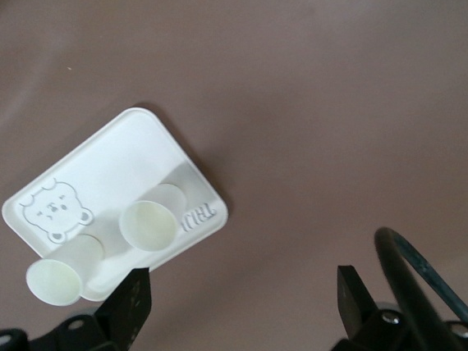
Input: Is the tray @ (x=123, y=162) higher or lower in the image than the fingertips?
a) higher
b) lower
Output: a)
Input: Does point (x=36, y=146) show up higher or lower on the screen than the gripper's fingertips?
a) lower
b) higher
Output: b)
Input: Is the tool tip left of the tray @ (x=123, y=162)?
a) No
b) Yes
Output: a)
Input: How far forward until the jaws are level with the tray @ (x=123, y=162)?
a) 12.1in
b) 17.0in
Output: a)
